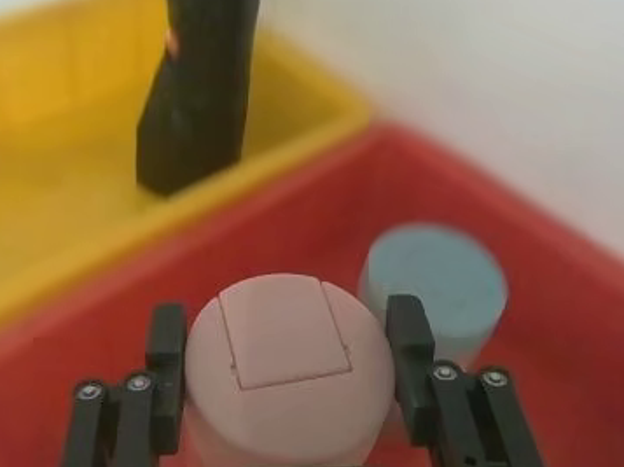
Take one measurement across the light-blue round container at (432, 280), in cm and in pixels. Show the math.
Actual span ≈ 4.9 cm
Edges: (373, 244), (497, 322)
Span in pixels = sqrt((497 - 373)^2 + (322 - 244)^2) = 146 px
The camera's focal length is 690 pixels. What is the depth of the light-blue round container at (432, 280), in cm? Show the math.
Depth = focal length * actual span / span in pixels = 690 * 4.9 / 146 = 23.2 cm
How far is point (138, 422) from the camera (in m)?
0.138
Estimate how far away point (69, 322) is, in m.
0.227
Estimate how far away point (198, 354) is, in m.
0.159
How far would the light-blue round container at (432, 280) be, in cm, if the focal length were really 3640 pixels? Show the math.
Depth = focal length * actual span / span in pixels = 3640 * 4.9 / 146 = 122.2 cm
